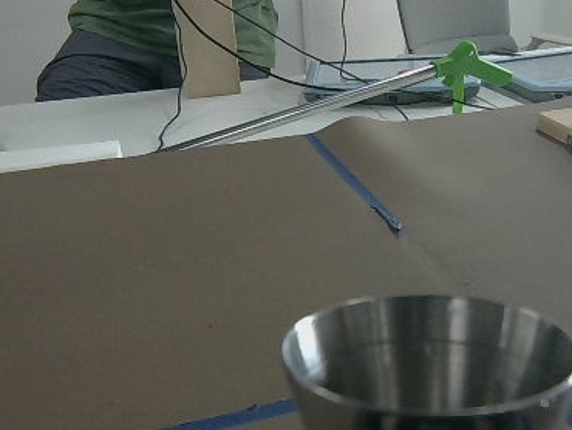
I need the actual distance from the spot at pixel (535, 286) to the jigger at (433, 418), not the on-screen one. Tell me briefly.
It comes to 288 millimeters.
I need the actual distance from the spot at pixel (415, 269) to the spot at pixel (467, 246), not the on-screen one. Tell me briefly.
It comes to 48 millimeters.
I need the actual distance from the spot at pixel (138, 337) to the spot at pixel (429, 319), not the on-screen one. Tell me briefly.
It comes to 231 millimeters.
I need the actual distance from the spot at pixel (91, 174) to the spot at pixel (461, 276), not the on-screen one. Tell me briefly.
It comes to 358 millimeters.
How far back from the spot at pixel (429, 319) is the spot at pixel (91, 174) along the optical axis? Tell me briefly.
The spot at pixel (91, 174) is farther by 441 millimeters.
